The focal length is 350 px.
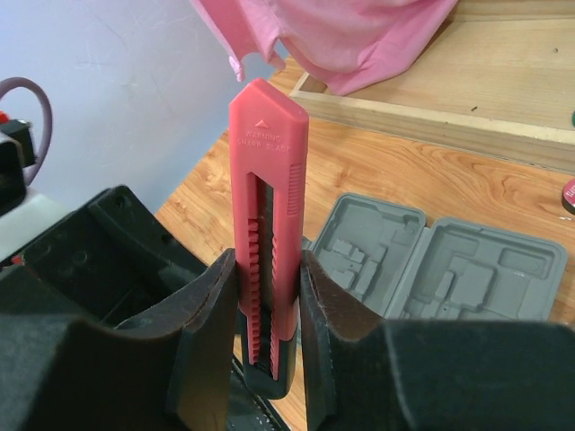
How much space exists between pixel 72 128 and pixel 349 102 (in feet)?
1.557

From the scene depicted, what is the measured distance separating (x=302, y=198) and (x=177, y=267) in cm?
10.2

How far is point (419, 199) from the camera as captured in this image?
0.436 meters

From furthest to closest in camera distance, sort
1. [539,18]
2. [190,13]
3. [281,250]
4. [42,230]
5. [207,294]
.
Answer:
1. [190,13]
2. [539,18]
3. [42,230]
4. [281,250]
5. [207,294]

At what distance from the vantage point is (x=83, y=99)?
596 millimetres

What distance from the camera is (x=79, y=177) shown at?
0.645 metres

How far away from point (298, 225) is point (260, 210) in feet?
0.045

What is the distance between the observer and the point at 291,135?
93 millimetres

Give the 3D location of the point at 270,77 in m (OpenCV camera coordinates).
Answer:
(-0.030, -0.286, 0.736)

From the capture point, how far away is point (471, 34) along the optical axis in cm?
51.2

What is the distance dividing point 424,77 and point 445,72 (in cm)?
2.9

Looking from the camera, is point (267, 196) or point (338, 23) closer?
point (267, 196)

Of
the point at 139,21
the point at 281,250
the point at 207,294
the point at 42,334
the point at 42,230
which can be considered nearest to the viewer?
the point at 42,334

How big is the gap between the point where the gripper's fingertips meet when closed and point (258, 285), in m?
0.019

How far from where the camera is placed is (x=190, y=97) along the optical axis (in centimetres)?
70.4

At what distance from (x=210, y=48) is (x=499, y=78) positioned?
51.0 centimetres

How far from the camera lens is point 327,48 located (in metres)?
0.497

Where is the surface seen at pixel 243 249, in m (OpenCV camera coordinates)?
(-0.015, 0.013, 0.122)

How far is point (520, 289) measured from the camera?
325mm

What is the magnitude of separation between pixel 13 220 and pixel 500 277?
38.8 cm

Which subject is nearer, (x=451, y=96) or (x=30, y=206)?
(x=30, y=206)

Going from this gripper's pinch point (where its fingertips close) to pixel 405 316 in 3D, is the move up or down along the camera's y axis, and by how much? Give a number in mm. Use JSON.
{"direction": "down", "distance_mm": 87}

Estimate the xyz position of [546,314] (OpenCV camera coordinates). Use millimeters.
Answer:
(225, 87, 297)

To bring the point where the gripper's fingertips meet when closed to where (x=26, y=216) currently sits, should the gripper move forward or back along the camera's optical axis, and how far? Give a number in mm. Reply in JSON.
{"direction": "forward", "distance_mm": 20}

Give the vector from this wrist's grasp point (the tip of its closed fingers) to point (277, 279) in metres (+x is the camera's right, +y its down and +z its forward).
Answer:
(0.004, 0.004, -0.024)

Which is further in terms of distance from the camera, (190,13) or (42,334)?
(190,13)

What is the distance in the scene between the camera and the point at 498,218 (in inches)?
14.89
